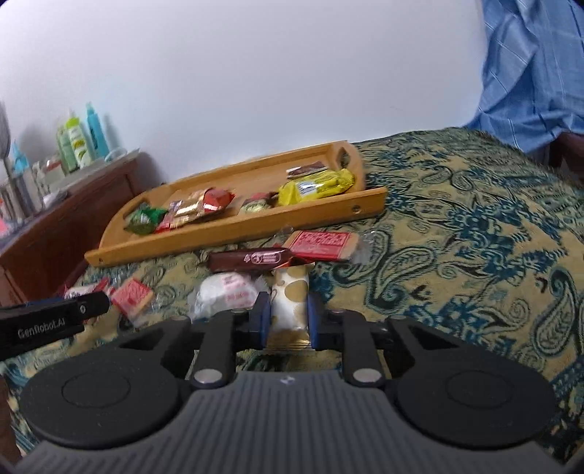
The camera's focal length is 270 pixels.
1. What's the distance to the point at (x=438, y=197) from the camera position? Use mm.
260 mm
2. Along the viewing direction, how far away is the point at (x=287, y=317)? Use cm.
12.8 cm
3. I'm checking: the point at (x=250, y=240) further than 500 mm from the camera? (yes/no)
no
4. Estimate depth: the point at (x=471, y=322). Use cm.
13.4 cm
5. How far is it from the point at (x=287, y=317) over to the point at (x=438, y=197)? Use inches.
8.8 in
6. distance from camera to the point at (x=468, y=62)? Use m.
0.510 m
